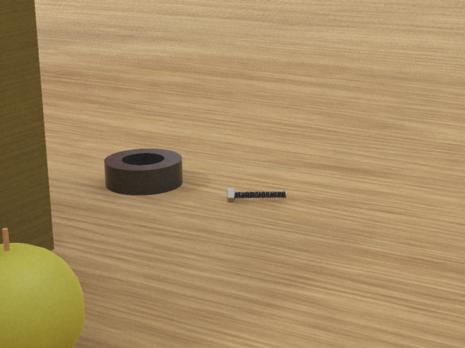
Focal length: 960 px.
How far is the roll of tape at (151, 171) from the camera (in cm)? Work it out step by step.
True size ≈ 5.6 cm
Edge pixels: (105, 173), (182, 170)
Size in the image = √((182 - 105)² + (173 - 170)²) = 77 px
Distance from the camera = focal length · true size / size in the image = 960 · 5.6 / 77 = 69.8 cm
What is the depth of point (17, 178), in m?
0.561
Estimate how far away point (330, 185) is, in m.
0.709
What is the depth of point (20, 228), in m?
0.570
